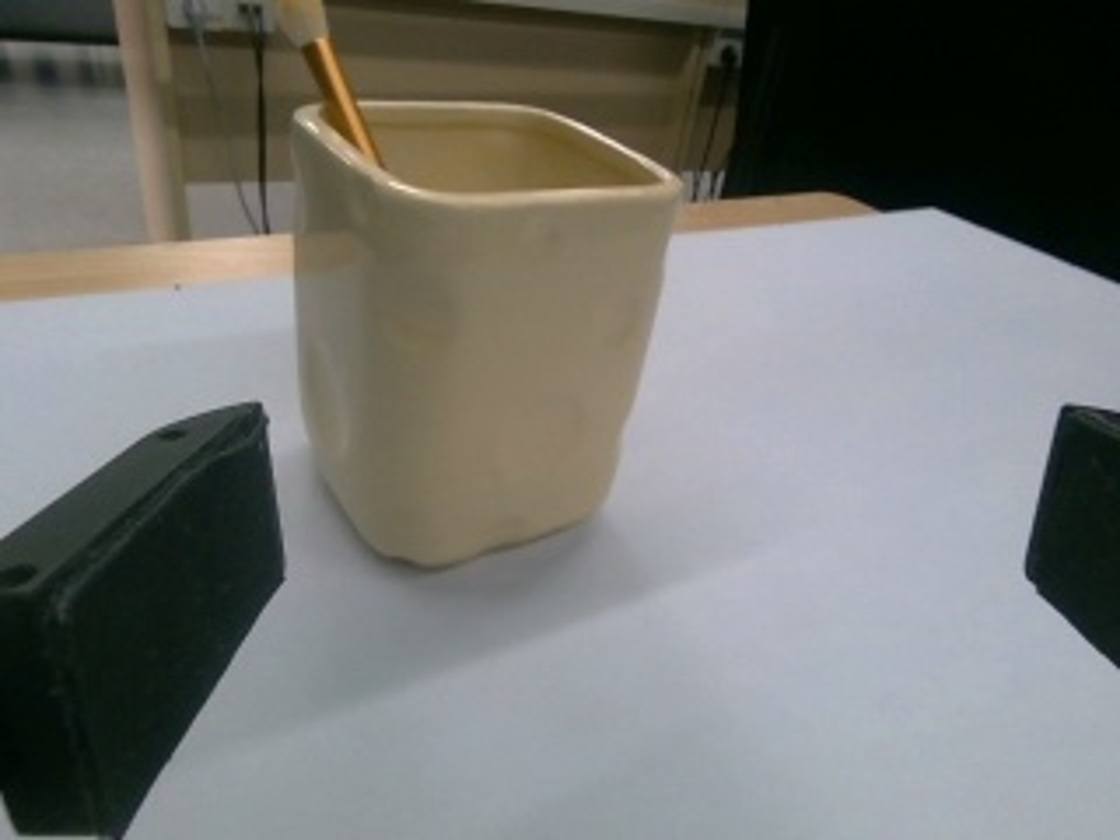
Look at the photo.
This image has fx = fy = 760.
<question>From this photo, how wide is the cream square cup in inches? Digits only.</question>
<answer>3.8</answer>
